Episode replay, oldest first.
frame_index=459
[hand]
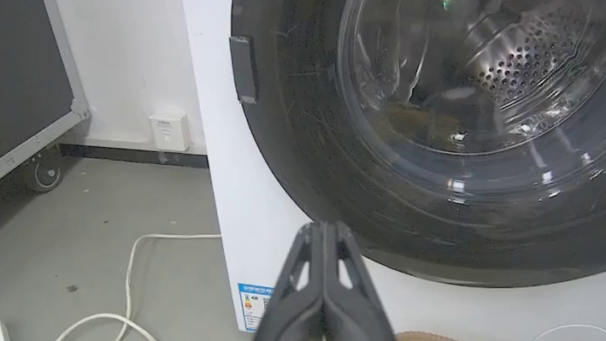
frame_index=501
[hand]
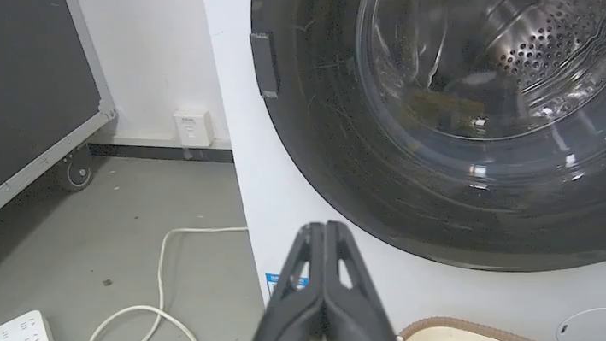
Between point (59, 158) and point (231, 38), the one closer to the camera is point (231, 38).
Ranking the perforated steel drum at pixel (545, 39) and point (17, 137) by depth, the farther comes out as point (17, 137).
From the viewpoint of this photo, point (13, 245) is 1039 mm away.
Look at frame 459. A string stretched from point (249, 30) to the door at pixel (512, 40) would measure 255 mm.
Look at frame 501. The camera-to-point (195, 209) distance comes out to 1074 mm.
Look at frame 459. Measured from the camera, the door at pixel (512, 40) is 410 mm away.
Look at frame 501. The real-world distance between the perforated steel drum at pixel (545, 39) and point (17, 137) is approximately 1023 mm.
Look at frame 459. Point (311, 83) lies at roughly 425 mm from the camera.
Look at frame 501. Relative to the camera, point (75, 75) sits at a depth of 1116 mm.
